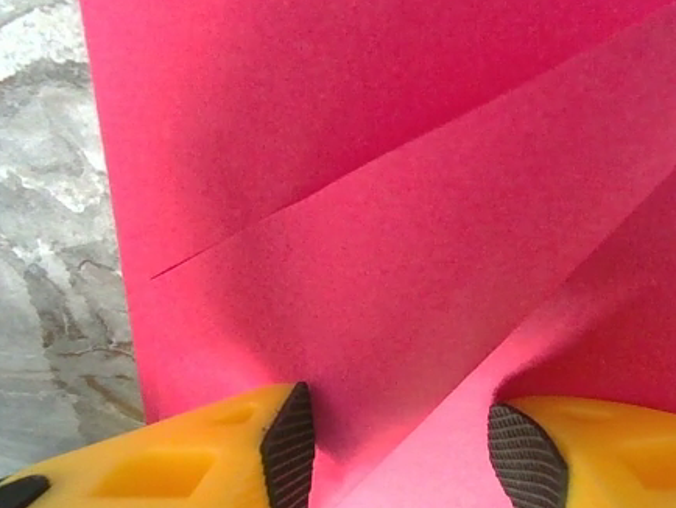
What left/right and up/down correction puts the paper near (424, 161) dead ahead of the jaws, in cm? 0.1 right; 4.4 up
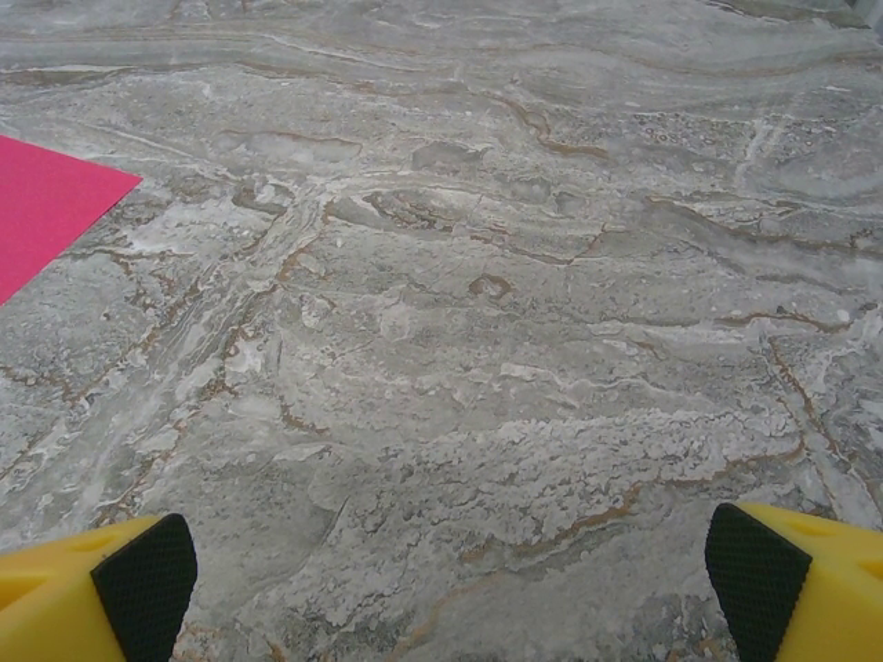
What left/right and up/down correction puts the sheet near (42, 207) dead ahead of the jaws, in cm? 16.7 left; 2.4 up
